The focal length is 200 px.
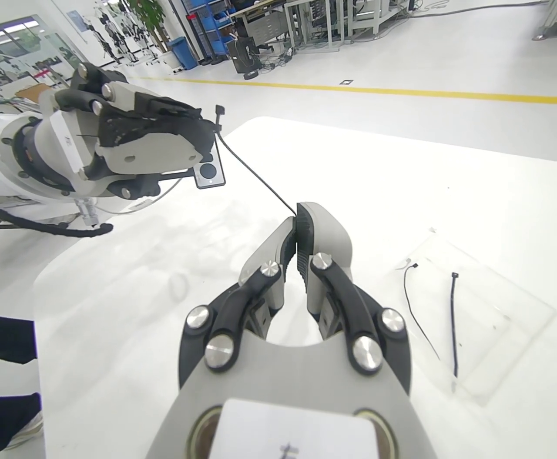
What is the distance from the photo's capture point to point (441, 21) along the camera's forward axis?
2.760 m

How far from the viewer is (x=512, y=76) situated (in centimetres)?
158.1

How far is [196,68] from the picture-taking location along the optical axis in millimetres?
4255

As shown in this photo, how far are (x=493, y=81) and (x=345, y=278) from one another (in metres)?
2.476

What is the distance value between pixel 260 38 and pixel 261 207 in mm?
4310

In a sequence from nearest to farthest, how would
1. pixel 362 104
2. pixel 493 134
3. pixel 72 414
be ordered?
pixel 72 414 < pixel 493 134 < pixel 362 104

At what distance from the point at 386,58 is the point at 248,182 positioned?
302.6 centimetres

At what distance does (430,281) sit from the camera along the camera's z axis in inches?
8.18

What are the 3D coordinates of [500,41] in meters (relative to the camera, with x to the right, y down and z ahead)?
(2.153, -1.827, 2.014)

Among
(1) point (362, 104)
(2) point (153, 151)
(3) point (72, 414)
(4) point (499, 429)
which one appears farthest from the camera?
(1) point (362, 104)

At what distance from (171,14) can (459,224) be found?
5789 mm

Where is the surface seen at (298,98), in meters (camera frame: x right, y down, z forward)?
(0.040, -1.366, 2.264)

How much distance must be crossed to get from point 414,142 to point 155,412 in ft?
1.643

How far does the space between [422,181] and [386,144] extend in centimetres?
10.9

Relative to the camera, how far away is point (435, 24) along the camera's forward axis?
8.968 ft

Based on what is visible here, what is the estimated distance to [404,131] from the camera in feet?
4.828

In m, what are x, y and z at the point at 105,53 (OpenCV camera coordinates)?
(-4.008, -3.413, 4.082)

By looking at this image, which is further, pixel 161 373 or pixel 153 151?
pixel 161 373

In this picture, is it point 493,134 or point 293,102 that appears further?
point 293,102

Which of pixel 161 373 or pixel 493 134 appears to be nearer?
pixel 161 373

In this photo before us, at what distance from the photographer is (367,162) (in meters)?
0.347

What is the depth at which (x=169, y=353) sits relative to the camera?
21.7cm

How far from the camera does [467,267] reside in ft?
0.685
